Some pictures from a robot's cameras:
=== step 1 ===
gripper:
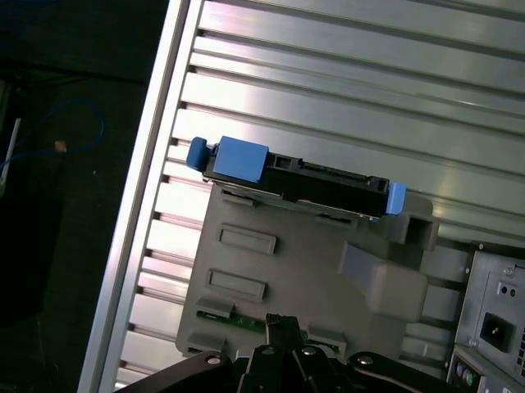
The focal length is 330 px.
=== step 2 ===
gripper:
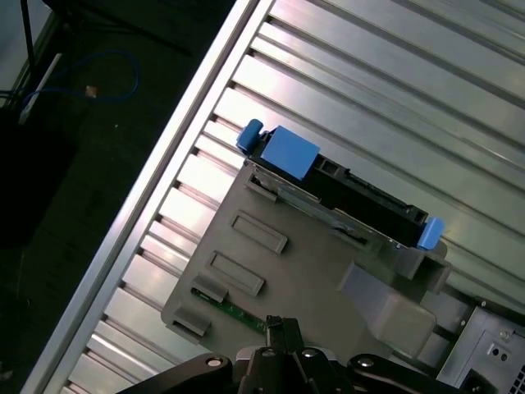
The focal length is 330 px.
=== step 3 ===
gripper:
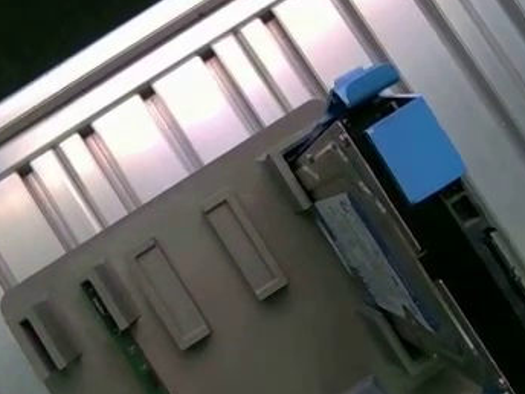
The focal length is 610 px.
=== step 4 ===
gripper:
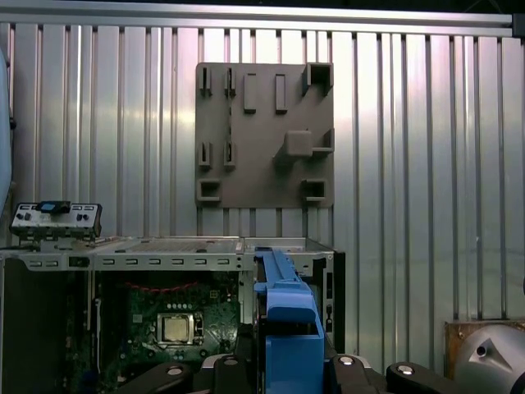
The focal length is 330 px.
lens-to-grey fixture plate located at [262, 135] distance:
48.4 centimetres
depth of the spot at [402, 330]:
49.8 centimetres
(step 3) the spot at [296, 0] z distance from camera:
33.6 centimetres
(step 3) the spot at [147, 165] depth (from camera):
32.7 centimetres
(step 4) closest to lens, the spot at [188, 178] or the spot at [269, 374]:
The spot at [269, 374]
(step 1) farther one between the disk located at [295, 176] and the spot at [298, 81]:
The spot at [298, 81]
